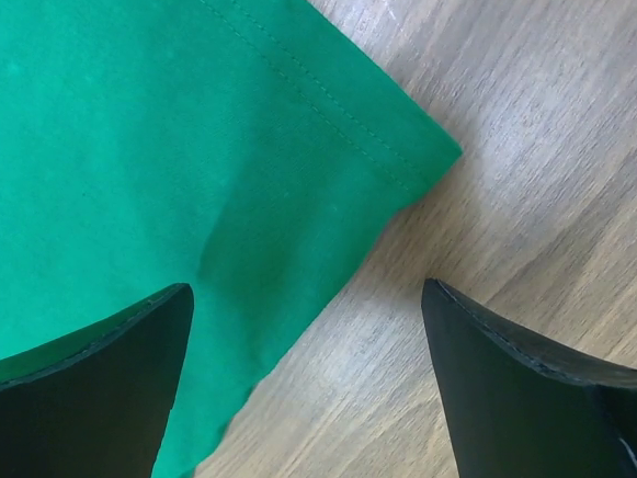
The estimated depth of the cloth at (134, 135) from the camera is 14.8 centimetres.
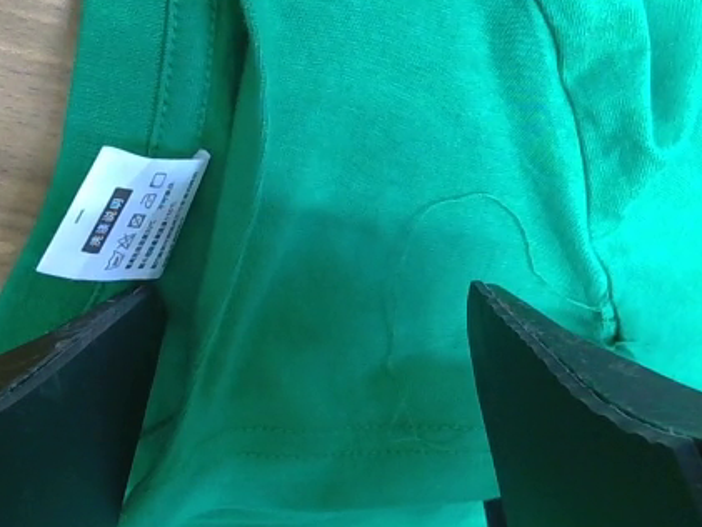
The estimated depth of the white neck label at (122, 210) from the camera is 12.9 centimetres.
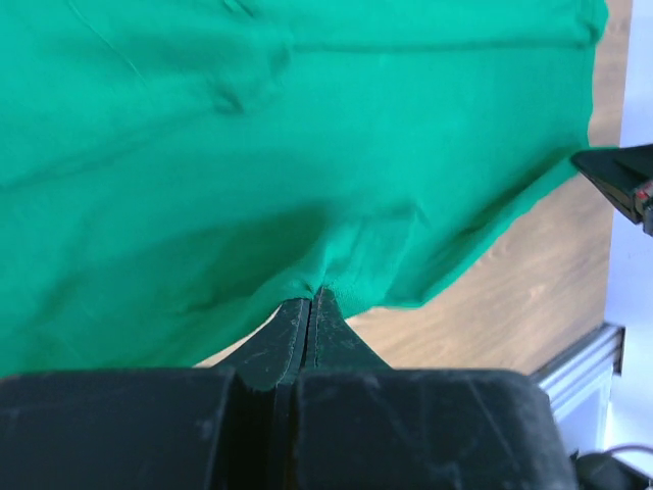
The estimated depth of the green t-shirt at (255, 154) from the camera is 26.1 centimetres.
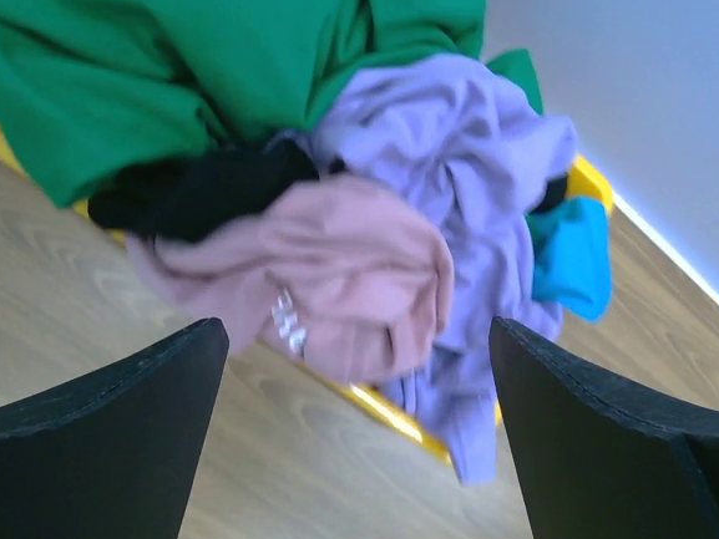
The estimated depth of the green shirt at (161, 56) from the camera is 22.7 centimetres.
